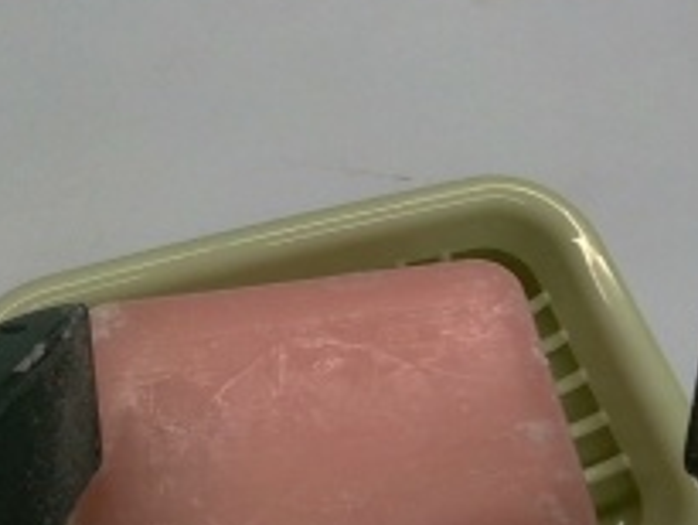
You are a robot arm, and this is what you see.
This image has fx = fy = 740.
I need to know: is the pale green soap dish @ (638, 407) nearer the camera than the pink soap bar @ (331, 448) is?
no
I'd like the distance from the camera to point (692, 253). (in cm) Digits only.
18.5
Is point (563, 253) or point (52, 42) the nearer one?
point (563, 253)
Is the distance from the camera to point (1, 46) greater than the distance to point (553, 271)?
yes
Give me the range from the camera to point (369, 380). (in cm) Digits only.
11.1
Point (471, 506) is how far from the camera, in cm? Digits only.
10.4
